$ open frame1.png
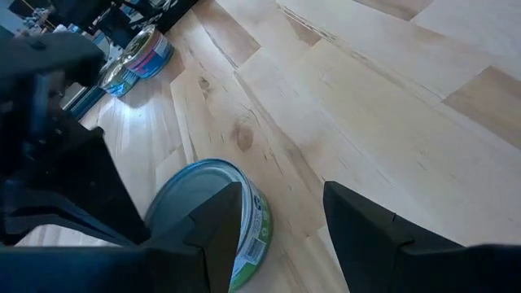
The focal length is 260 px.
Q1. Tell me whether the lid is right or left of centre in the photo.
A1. Left

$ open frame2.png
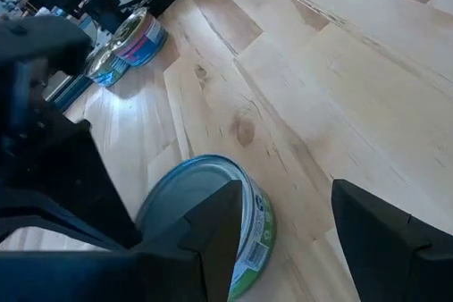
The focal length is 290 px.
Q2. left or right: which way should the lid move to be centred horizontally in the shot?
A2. Right

